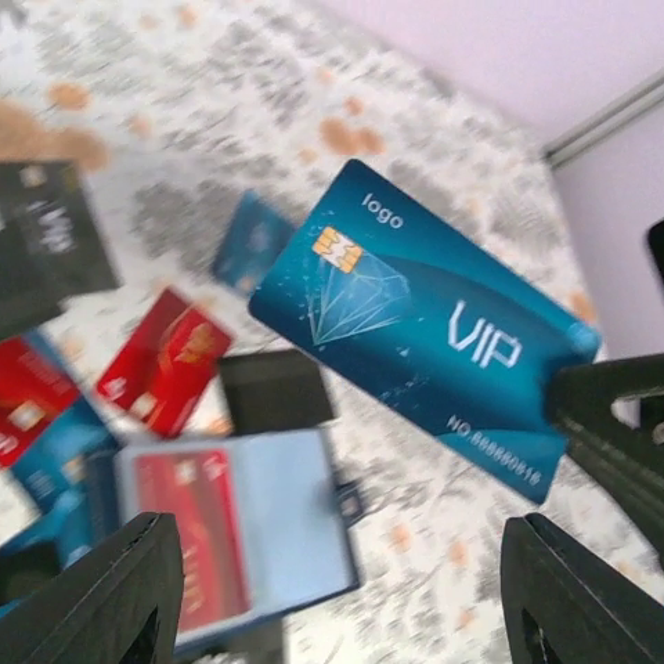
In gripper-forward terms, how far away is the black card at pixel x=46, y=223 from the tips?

25.2 centimeters

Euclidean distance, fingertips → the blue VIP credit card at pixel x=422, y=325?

6.5 centimeters

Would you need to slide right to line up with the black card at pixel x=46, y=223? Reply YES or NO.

NO

